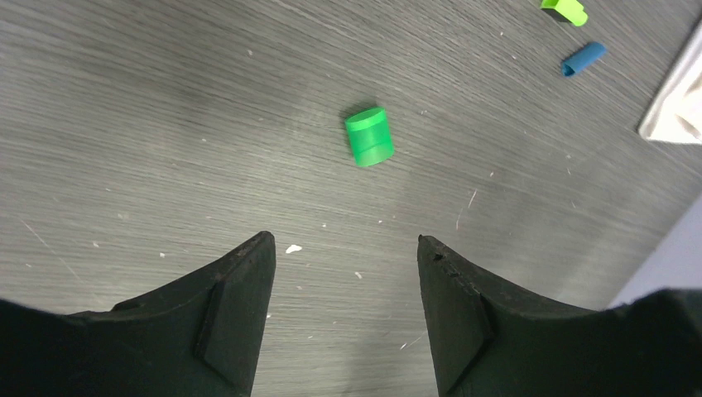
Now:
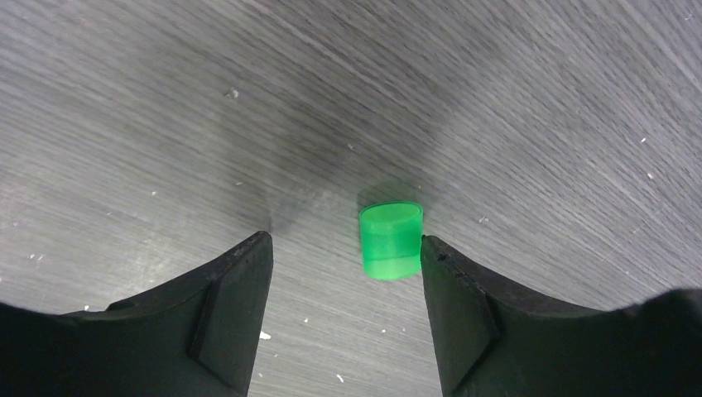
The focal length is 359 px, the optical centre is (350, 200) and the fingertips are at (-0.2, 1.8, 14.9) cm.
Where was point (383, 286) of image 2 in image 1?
[371, 181]
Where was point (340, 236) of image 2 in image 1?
[335, 145]
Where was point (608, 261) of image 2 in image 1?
[510, 126]
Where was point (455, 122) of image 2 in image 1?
[388, 44]
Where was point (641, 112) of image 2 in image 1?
[493, 16]
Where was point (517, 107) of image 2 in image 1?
[422, 26]
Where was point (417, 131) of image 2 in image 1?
[367, 55]
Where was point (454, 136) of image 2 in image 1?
[390, 54]
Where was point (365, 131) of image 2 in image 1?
[335, 62]
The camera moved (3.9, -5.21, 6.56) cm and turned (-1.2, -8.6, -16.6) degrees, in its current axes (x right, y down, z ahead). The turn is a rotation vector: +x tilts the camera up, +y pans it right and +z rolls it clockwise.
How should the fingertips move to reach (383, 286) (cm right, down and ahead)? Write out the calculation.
Match in image 1: (371, 181)
Lens distortion: small
With the camera's turn undone = (371, 181) rotated by (1.2, 8.6, 16.6) degrees = (431, 188)
Disparity in y = 188 - 286 = -98 px
Pixels from centre = 188 - 200 = -12 px
Depth = (focal length · move down - pixels from centre · move ahead) / disparity = (359 · (-5.21) - (-12) · 6.56) / (-98) = (-1870.39 - (-78.72)) / (-98) = -1791.67 / (-98) = 18.3 cm
Right of the camera = (x - centre x) · depth / focal length = (383 - 350) · 18.3 / 359 = 1.7 cm
Down from the camera = (y - centre y) · depth / focal length = (286 - 200) · 18.3 / 359 = 4.4 cm
Offset = (right, down, depth) - fingertips = (1.7, 4.4, 18.3) - (-0.2, 1.8, 14.9) = (1.9, 2.6, 3.4) cm
Between the fingers? no
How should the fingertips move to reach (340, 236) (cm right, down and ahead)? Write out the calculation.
Match in image 1: (335, 145)
Lens distortion: small
With the camera's turn undone = (335, 145) rotated by (1.2, 8.6, 16.6) degrees = (406, 143)
Disparity in y = 143 - 236 = -93 px
Pixels from centre = 143 - 200 = -57 px
Depth = (focal length · move down - pixels from centre · move ahead) / disparity = (359 · (-5.21) - (-57) · 6.56) / (-93) = (-1870.39 - (-373.92)) / (-93) = -1496.47 / (-93) = 16.1 cm
Right of the camera = (x - centre x) · depth / focal length = (340 - 350) · 16.1 / 359 = -0.4 cm
Down from the camera = (y - centre y) · depth / focal length = (236 - 200) · 16.1 / 359 = 1.6 cm
Offset = (right, down, depth) - fingertips = (-0.4, 1.6, 16.1) - (-0.2, 1.8, 14.9) = (-0.2, -0.2, 1.2) cm
Between the fingers? maybe
